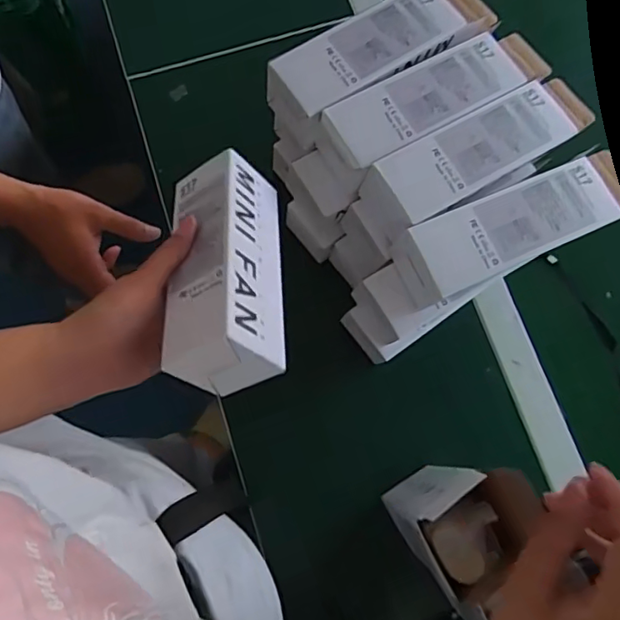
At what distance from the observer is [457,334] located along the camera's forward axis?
60.3 centimetres

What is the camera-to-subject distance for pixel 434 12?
1.655 feet

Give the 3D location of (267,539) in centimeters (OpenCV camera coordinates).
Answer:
(-4.2, 22.6, 54.8)

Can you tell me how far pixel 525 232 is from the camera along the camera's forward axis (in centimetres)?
44.6

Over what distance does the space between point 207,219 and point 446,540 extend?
291 mm

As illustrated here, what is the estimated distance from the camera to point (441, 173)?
457 mm

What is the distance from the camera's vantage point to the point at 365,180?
502mm

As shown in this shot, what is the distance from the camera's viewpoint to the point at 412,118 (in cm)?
47.2

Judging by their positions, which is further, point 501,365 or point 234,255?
point 501,365

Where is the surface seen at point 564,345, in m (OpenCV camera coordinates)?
(0.280, 0.039, 0.613)

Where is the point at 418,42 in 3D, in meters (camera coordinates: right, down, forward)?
(0.096, -0.236, 0.490)

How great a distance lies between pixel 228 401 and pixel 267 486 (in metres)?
0.10

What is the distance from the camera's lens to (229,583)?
36.7 cm

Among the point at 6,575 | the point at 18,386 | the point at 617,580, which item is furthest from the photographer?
the point at 18,386

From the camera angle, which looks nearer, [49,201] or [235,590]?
[235,590]

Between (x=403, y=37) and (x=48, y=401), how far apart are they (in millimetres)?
413

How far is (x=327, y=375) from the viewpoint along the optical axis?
59.8 centimetres

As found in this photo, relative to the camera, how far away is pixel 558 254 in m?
0.62

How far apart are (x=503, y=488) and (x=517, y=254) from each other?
0.18 meters

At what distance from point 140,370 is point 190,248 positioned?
95 mm

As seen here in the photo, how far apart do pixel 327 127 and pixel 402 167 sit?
0.07 m

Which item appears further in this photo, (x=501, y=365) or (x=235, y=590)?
(x=501, y=365)

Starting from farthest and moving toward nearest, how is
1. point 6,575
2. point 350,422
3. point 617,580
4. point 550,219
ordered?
point 350,422
point 550,219
point 617,580
point 6,575
